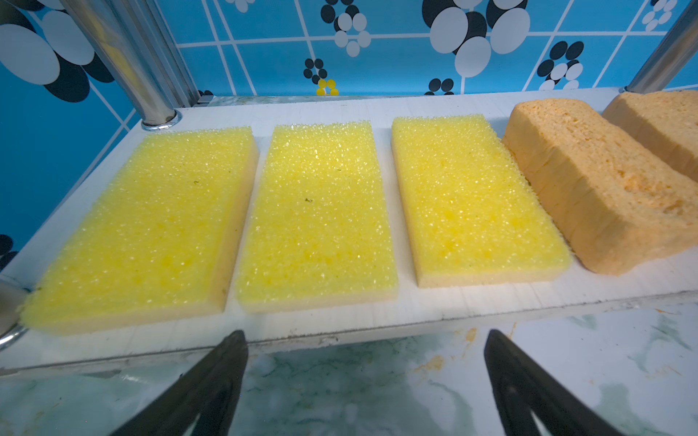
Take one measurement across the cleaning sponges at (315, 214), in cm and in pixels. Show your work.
Real span ~ 6.8 cm
Edges: (247, 222), (387, 207)
Span in the image = sqrt((387 - 247)**2 + (222 - 207)**2) = 141 px
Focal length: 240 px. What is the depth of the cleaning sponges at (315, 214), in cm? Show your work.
Depth = focal length * real span / span in the image = 240 * 6.8 / 141 = 11.6 cm
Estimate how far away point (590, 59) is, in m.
0.397
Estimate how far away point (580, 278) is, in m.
0.123
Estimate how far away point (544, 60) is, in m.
0.397
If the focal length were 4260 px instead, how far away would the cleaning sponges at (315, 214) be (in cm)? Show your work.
Depth = focal length * real span / span in the image = 4260 * 6.8 / 141 = 205.4 cm
